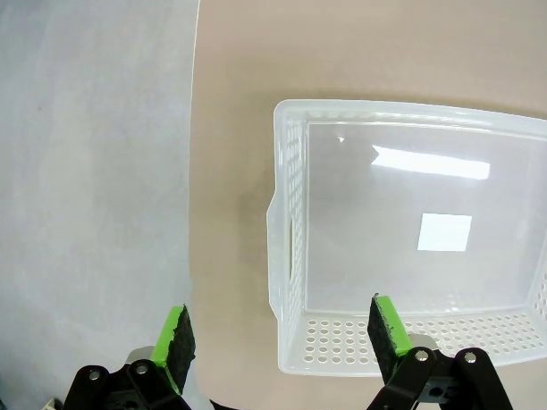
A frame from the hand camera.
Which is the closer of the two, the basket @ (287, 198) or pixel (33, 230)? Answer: The basket @ (287, 198).
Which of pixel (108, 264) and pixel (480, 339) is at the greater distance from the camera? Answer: Pixel (108, 264).
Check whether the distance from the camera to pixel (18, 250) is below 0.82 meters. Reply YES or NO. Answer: NO.
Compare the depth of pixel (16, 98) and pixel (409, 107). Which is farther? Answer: Pixel (16, 98).
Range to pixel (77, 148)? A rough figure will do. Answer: 1.3 meters.
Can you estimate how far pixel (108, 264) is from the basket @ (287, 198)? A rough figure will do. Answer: 1.5 meters.
